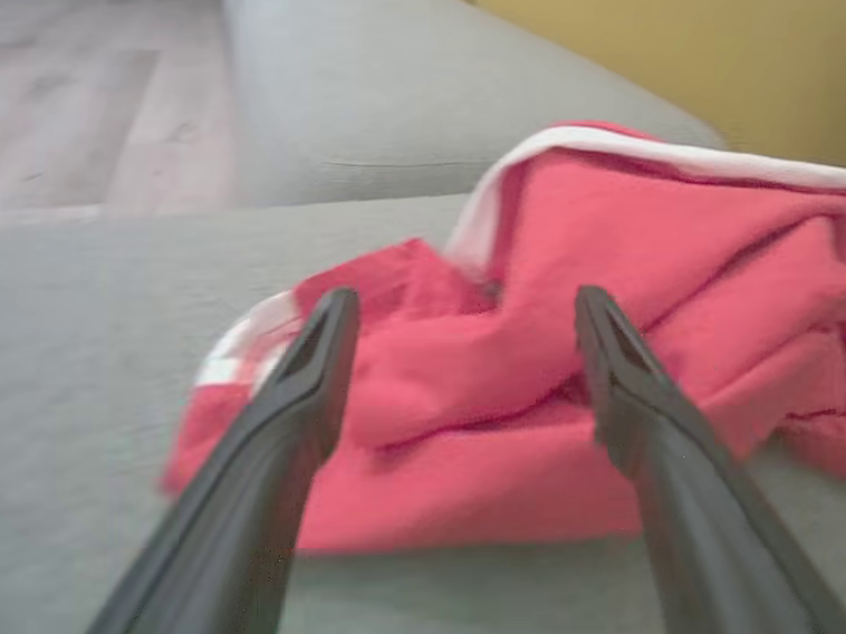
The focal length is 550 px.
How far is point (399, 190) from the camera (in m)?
0.50
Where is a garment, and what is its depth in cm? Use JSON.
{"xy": [769, 259], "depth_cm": 15.2}
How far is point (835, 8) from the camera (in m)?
0.59
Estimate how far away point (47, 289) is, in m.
0.23
